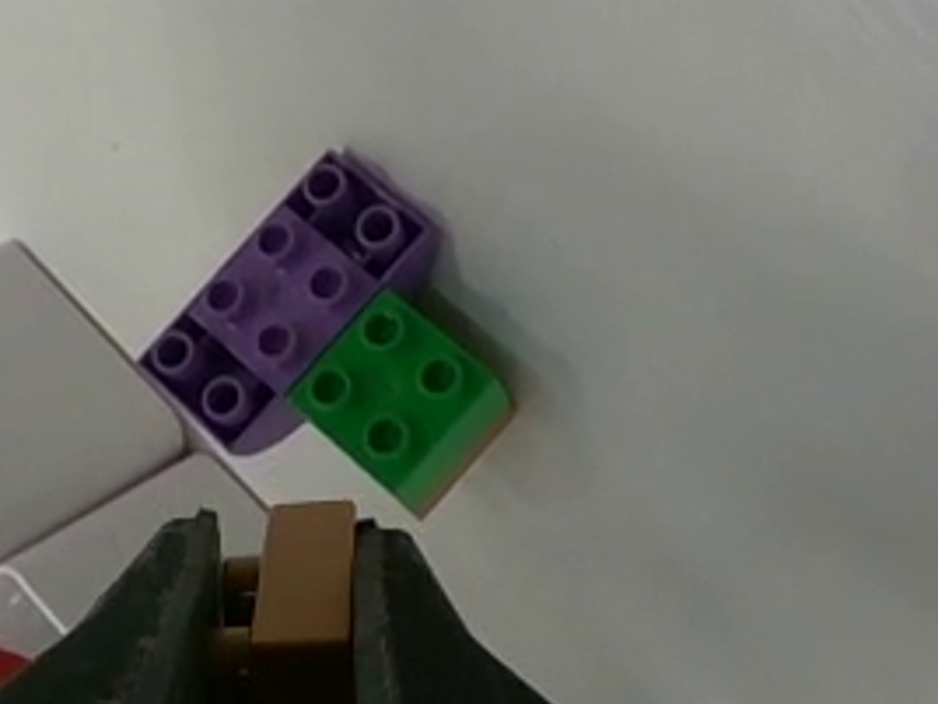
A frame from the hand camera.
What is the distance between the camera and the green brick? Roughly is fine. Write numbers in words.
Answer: eleven inches
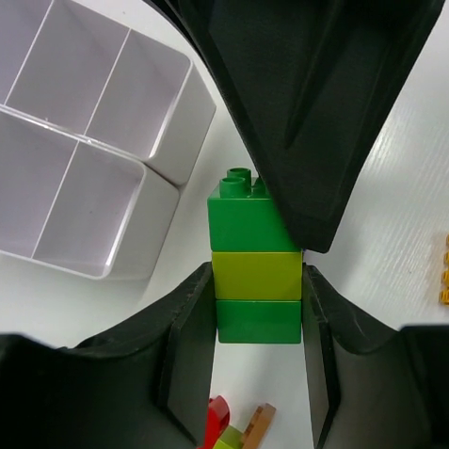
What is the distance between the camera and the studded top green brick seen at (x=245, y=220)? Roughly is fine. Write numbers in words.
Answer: five inches
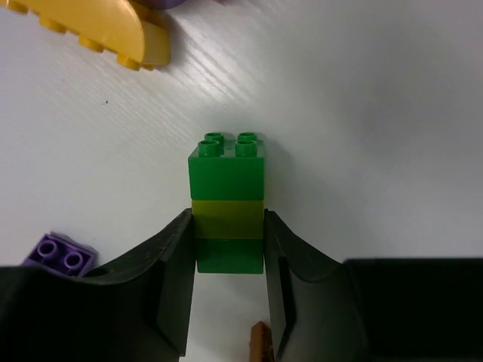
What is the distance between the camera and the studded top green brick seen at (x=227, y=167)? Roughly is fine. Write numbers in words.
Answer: five inches
